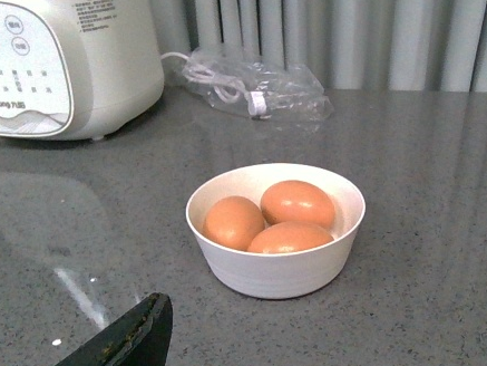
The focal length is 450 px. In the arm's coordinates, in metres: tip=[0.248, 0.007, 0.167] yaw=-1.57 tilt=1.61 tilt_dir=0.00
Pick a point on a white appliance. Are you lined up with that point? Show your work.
White appliance: pixel (56, 60)
Spot straight below the gripper: below the image
Error right in the image: about -0.251 m
Error up in the image: about 0.361 m
Image right, in the arm's axes = (cos(yaw), sin(yaw)) = (cos(-1.57), sin(-1.57)) = (0.001, -1.000)
Image up, in the arm's axes = (-sin(yaw), cos(yaw)) = (1.000, 0.001)
Move = error right * image right + error up * image up = -0.251 * (0.001, -1.000) + 0.361 * (1.000, 0.001) = (0.361, 0.251) m
Target = tip + move = (0.248, 0.007) + (0.361, 0.251) = (0.609, 0.258) m
Distance to move = sqrt(0.361^2 + 0.251^2) = 0.440 m
Lined up (within 0.02 m)? 0.440 >= 0.02, so no
